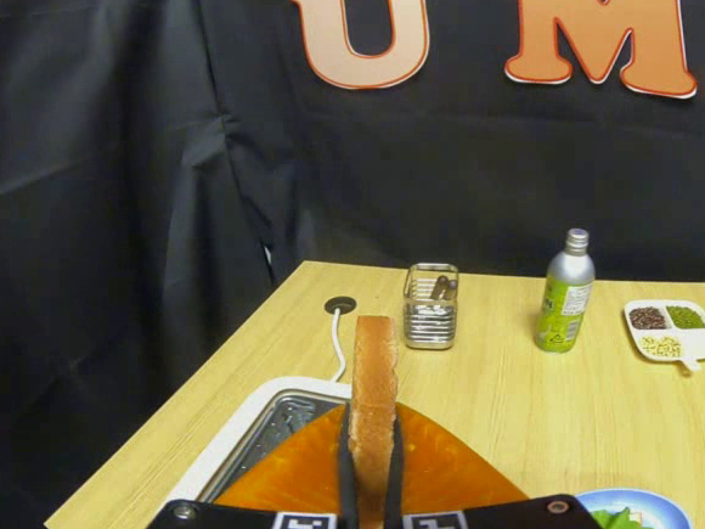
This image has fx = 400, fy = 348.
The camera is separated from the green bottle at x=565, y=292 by 46.1 centimetres.
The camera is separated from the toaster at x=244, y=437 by 25.7 centimetres.
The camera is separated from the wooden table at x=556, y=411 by 41.6 centimetres.
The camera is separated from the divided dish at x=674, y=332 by 46.3 centimetres.
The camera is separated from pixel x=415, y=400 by 47.3 centimetres.
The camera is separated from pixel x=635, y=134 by 55.2 centimetres.
